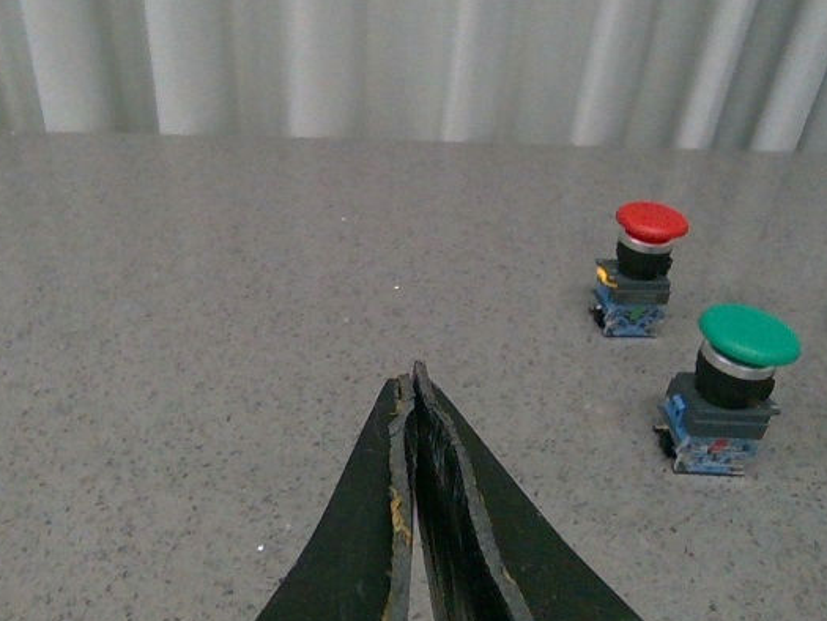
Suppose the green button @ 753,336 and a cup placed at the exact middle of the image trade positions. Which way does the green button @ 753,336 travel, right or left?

left

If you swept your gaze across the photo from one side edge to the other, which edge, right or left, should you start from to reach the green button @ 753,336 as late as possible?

left

